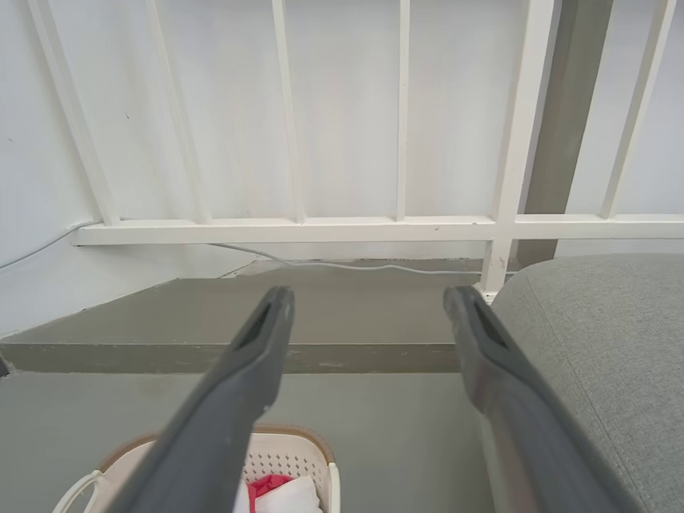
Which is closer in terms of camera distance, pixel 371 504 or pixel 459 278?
pixel 371 504

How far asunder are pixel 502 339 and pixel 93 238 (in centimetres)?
92.1

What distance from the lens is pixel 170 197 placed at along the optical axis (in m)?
0.932

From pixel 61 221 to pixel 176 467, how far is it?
0.921 m

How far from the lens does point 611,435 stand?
0.870 ft

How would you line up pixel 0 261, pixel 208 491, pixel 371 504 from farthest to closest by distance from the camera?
pixel 0 261 > pixel 371 504 > pixel 208 491

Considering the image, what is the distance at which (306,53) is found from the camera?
33.98 inches

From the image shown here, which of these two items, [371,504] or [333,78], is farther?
[333,78]

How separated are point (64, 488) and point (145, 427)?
139 millimetres

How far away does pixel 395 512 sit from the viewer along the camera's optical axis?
1.724ft

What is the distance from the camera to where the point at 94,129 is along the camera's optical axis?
30.93 inches

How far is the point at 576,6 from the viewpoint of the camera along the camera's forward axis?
2.461 ft

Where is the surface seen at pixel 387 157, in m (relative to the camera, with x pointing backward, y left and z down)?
(-0.950, -0.111, -0.238)

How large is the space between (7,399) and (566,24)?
1351mm

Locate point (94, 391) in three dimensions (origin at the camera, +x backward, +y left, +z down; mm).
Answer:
(-770, 485, 267)

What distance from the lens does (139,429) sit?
0.687m

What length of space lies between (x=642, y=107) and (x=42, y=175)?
1.101 meters

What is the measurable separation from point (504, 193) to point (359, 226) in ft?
0.923

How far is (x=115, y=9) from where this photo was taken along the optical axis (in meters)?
0.738

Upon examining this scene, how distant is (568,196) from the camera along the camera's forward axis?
92.6cm

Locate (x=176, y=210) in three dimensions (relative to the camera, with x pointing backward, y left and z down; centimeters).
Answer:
(-95.0, 39.5, -10.9)

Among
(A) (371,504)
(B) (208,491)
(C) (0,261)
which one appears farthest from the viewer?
(C) (0,261)

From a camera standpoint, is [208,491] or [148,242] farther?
[148,242]
